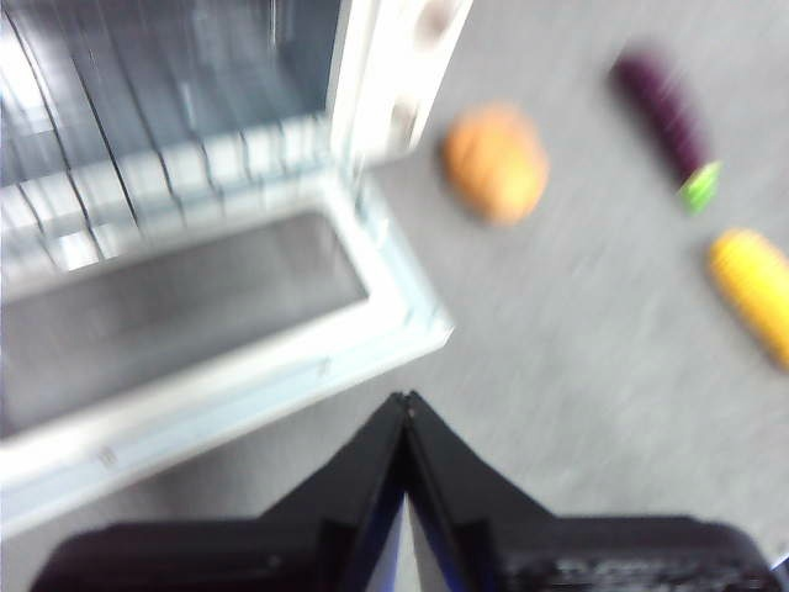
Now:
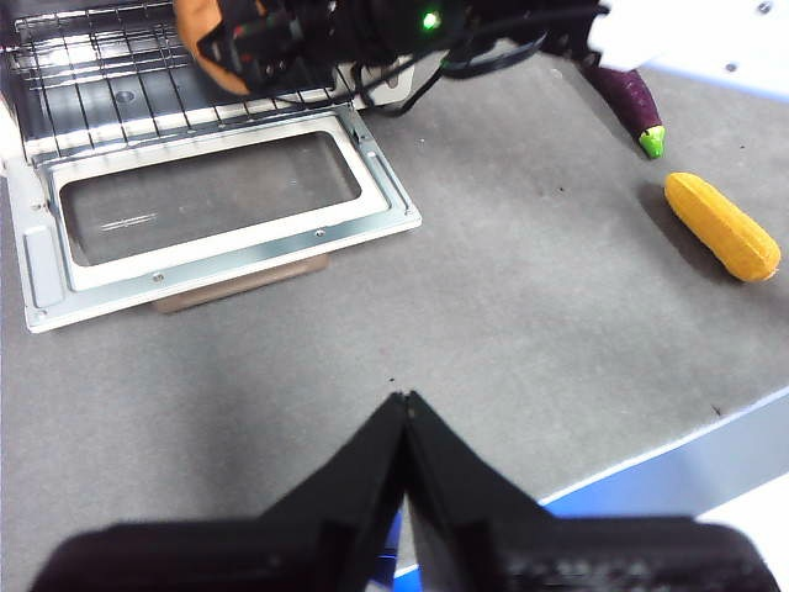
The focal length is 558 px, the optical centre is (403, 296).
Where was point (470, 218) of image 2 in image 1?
[494, 304]
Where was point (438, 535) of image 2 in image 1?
on the gripper
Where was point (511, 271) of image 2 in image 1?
[546, 377]
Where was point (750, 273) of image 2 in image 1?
out of view
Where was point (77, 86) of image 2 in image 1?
out of view
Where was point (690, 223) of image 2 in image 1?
[742, 304]
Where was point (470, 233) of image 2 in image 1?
[496, 325]
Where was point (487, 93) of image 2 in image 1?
hidden
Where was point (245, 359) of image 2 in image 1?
hidden
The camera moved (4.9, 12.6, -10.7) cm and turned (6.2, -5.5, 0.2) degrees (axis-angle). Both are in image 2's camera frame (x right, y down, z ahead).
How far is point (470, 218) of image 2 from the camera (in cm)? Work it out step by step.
In image 1: (494, 304)
Lens distortion: small
Without the rotation = (494, 304) rotated by (-6.2, 5.5, -0.2) degrees = (551, 365)
Shift in y = 365 - 218 = 147 px
Pixels from centre = 365 - 296 = 69 px
Depth = (focal length * move down - pixels from centre * move ahead) / shift = (558 * 12.6 - 69 * (-10.7)) / 147 = (7030.8 - (-738.3)) / 147 = 7769.1 / 147 = 52.9 cm
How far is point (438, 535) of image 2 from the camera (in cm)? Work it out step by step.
In image 1: it moves with the camera, so can't triangulate
Depth by eye: about 8.4 cm
